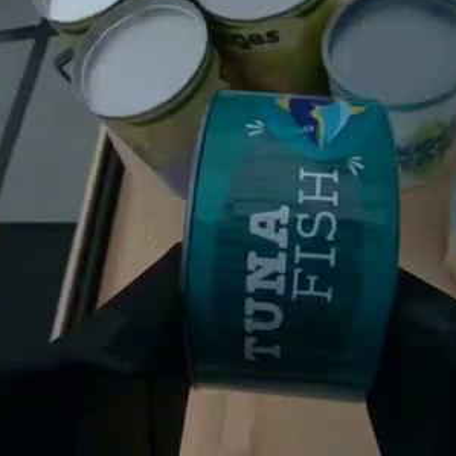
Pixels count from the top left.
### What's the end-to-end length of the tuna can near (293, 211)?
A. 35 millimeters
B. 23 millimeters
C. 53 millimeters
C

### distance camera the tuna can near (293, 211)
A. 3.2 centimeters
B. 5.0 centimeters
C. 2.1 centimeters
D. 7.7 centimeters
D

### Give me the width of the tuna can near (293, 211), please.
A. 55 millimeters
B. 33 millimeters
B

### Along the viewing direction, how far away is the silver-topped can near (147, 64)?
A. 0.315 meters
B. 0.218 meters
B

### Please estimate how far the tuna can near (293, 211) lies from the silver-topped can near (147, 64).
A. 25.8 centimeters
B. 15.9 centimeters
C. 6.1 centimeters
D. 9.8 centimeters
B

